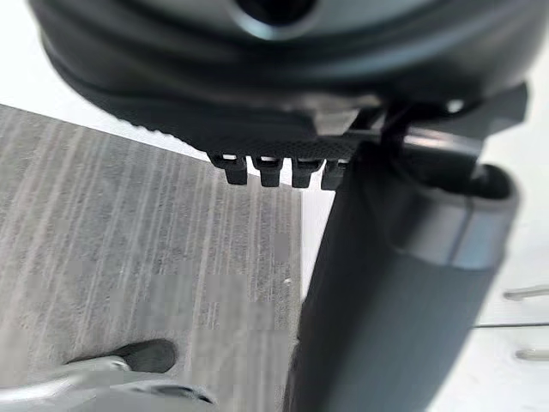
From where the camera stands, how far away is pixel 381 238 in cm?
5.0

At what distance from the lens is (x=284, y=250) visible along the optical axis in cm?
73.7

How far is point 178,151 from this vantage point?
26.61 inches

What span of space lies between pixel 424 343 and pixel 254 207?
695 mm

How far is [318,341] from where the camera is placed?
0.068 m

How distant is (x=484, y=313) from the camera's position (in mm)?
319

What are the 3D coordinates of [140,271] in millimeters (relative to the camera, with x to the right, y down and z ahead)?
(-313, 114, 555)

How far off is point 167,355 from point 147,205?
332 millimetres

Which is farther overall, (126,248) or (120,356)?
(126,248)

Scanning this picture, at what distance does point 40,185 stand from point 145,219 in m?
0.203

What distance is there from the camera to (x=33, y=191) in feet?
1.680

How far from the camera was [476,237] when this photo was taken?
0.044m

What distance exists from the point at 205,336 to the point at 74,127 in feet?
1.836

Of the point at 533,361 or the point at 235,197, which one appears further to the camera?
the point at 235,197

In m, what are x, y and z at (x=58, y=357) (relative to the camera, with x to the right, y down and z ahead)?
(-0.405, 0.248, 0.452)

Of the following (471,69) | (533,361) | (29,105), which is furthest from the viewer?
(29,105)

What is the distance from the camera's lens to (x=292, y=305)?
0.696m

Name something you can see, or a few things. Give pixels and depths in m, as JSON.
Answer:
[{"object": "grey striped floor", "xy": [129, 258], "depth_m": 0.553}]
